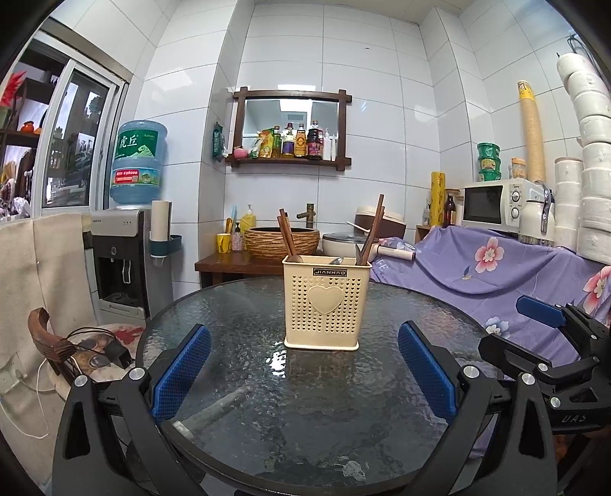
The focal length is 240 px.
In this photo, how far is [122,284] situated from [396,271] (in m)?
1.258

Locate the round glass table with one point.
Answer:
[305,419]

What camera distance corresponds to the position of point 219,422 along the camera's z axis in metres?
0.211

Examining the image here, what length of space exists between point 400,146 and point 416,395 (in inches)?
61.71

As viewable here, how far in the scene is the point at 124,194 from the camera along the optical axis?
2.541 feet

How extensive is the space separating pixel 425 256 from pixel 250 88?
1.527m

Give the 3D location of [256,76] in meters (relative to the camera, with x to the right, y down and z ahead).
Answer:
(-0.343, -1.269, 1.264)

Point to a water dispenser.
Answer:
(122, 263)

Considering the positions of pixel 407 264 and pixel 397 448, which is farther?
pixel 407 264

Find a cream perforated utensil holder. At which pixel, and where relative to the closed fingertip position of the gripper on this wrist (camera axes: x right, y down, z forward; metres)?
(326,303), offset (0.035, 0.041, 0.245)

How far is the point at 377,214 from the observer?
1.317ft

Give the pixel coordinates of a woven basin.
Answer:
(282, 244)

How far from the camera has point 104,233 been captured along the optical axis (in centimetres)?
73.5

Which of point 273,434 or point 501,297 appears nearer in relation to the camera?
point 273,434

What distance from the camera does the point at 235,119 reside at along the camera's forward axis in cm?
130.5

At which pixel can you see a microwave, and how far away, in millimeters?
(492, 204), 846 millimeters

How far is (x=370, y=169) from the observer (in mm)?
1421

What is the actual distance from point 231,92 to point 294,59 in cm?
53.5

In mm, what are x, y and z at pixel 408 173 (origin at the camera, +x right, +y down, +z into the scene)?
(710, -576, 1431)

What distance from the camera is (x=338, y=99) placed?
1.283 m

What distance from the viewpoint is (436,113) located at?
4.409ft

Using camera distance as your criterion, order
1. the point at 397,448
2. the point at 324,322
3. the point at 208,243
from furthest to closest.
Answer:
the point at 208,243
the point at 324,322
the point at 397,448

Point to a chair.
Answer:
(76,351)
